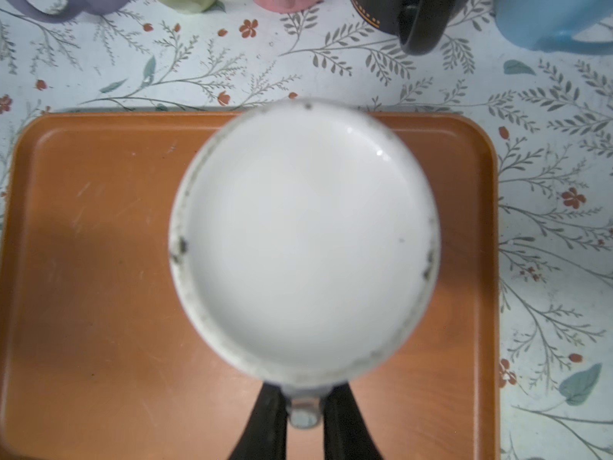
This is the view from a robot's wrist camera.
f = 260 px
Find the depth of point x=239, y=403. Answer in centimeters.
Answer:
19.3
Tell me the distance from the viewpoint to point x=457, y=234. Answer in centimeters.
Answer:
18.6
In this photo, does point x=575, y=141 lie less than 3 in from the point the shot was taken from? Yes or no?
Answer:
no
